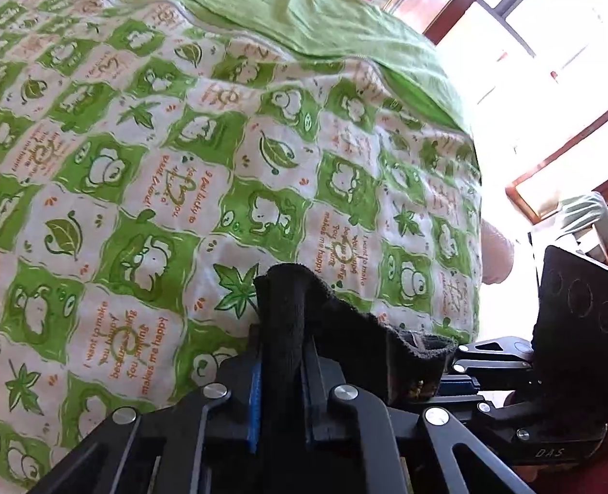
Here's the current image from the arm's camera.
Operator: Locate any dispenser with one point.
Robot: I can't see the dispenser here.
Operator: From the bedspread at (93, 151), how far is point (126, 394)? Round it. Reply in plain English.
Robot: In the real scene, the bedspread at (93, 151) and point (126, 394) are separated by 13 cm, point to point.
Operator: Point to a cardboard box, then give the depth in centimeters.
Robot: I don't see the cardboard box anywhere in the frame.
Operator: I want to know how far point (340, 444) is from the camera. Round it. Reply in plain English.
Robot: Measured from the camera, point (340, 444) is 6 cm away.
